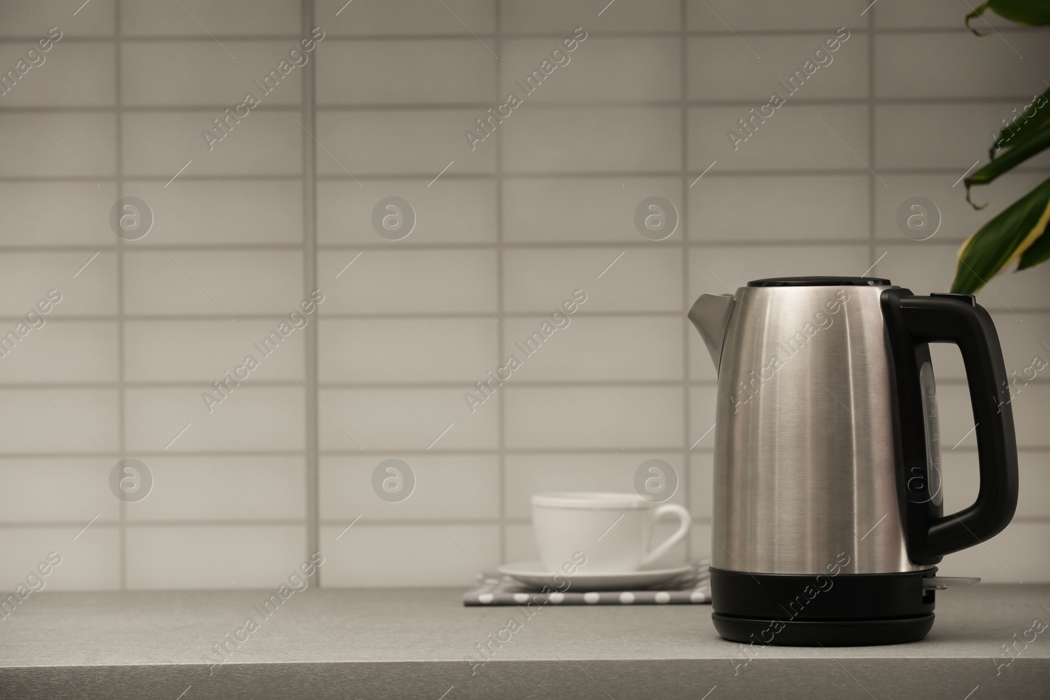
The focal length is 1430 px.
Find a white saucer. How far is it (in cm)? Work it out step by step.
Location: (588, 580)
Endpoints: (498, 570), (687, 572)
Size in pixels = √((687 − 498)² + (572 − 570)²) = 189 px
True size ≈ 15.5 cm
Distance = focal length × true size ÷ size in pixels = 1430 × 15.5 ÷ 189 = 117.3 cm
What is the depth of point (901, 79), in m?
1.33
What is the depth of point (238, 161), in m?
1.34
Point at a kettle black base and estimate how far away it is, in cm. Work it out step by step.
Location: (822, 609)
Endpoints: (715, 607), (932, 609)
Size in pixels = √((932 − 715)² + (609 − 607)²) = 217 px
True size ≈ 14.2 cm
Distance = focal length × true size ÷ size in pixels = 1430 × 14.2 ÷ 217 = 93.6 cm
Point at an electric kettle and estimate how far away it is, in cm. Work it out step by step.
Location: (843, 456)
Endpoints: (824, 642), (862, 277)
Size in pixels = √((862 − 824)² + (642 − 277)²) = 367 px
True size ≈ 24.4 cm
Distance = focal length × true size ÷ size in pixels = 1430 × 24.4 ÷ 367 = 95.1 cm
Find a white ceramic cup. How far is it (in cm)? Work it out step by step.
Location: (602, 529)
Endpoints: (533, 527), (688, 531)
Size in pixels = √((688 − 533)² + (531 − 527)²) = 155 px
True size ≈ 12.9 cm
Distance = focal length × true size ÷ size in pixels = 1430 × 12.9 ÷ 155 = 119.0 cm
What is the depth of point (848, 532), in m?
0.94
